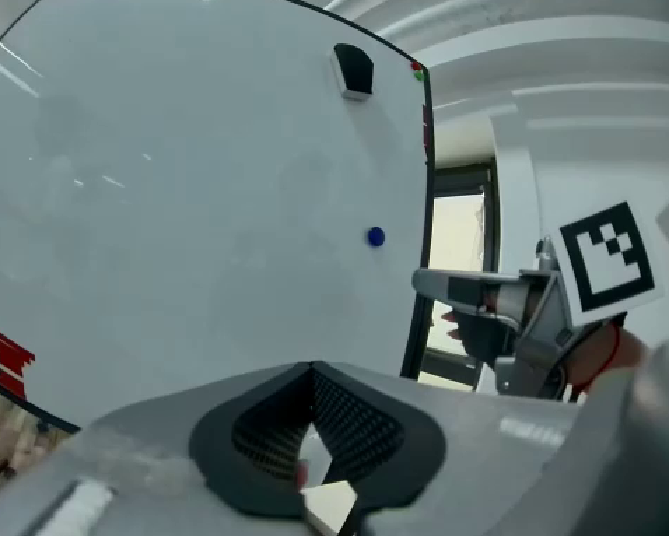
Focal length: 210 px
Work out how far pixel (205, 93) is from pixel (214, 274). (in cm) Digits only.
Answer:
25.2
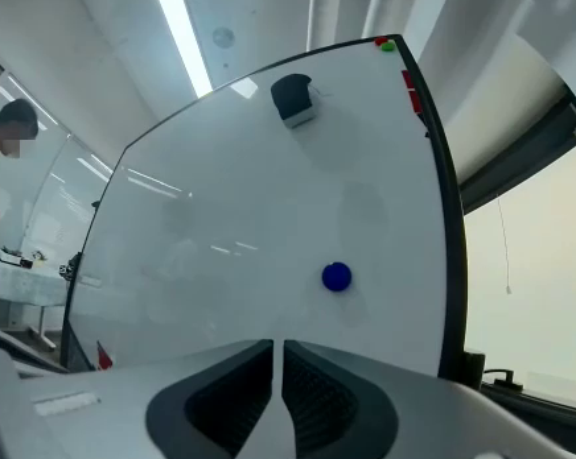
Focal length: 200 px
Work out how far pixel (313, 180) is from pixel (340, 158). (in cm) Digits only.
Answer:
4.4
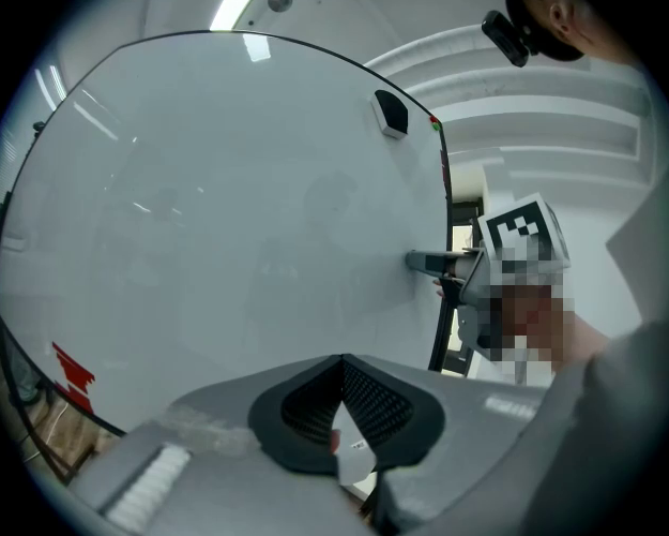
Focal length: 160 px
Work out how far pixel (195, 219) is from pixel (201, 178). (in cm) Digits only.
Answer:
5.0
